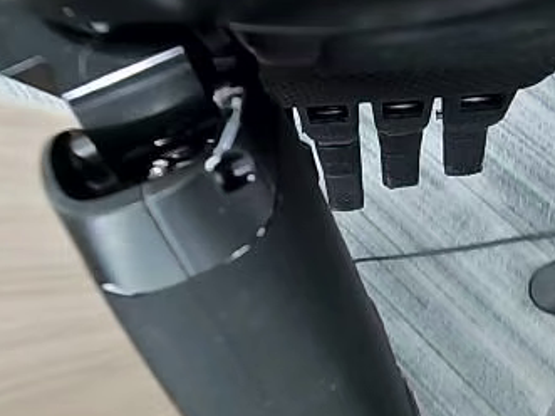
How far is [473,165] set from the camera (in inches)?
5.35

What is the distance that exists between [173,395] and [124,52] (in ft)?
0.163

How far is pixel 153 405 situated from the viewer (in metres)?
0.598

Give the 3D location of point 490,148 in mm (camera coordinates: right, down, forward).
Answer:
(255, -72, 588)

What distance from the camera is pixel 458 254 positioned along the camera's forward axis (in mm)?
601

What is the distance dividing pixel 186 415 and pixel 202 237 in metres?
0.032

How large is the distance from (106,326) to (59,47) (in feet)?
1.386

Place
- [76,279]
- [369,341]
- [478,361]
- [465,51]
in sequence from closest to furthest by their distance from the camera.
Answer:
1. [465,51]
2. [369,341]
3. [76,279]
4. [478,361]

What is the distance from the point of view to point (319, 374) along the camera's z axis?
0.248 ft

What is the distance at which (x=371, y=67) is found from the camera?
6.6cm

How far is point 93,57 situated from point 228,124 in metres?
0.019

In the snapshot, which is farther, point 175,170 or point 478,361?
point 478,361

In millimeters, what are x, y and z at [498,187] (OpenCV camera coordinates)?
(263, -25, 581)

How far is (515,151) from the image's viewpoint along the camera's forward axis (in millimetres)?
573

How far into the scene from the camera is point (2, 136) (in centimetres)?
30.3

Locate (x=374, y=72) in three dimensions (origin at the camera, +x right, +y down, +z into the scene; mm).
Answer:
(13, -18, 68)

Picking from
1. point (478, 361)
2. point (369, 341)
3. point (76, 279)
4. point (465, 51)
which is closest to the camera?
point (465, 51)

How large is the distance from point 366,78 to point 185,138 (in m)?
0.026

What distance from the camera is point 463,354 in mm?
592

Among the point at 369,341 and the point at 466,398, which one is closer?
the point at 369,341

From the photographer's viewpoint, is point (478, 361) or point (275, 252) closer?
point (275, 252)

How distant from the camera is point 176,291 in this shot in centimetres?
6.9

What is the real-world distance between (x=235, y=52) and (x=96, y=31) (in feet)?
0.054
